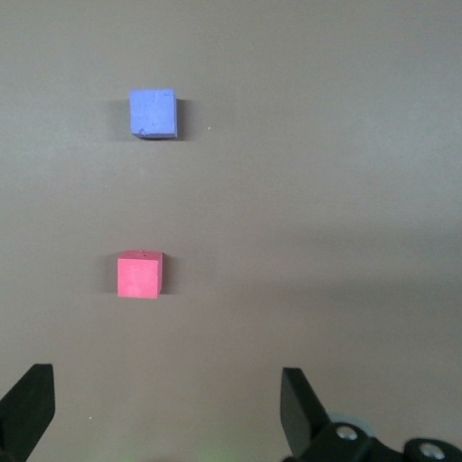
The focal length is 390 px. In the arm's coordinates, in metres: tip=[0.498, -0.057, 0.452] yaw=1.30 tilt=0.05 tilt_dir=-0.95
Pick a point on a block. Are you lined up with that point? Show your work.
Block: pixel (152, 107)
Spot straight below the gripper: (194, 246)
Error right in the image ≈ -0.052 m
Error up in the image ≈ 0.203 m
Image right, in the arm's axes = (cos(yaw), sin(yaw)) = (cos(1.30), sin(1.30)) = (0.267, 0.964)
Image up, in the arm's axes = (-sin(yaw), cos(yaw)) = (-0.964, 0.267)
Move = error right * image right + error up * image up = -0.052 * (0.267, 0.964) + 0.203 * (-0.964, 0.267) = (-0.210, 0.004) m
Target = tip + move = (0.498, -0.057) + (-0.210, 0.004) = (0.288, -0.053) m
Length of the move = sqrt((-0.210)^2 + 0.004^2) = 0.210 m
Lined up (within 0.02 m)? 0.210 >= 0.02, so no
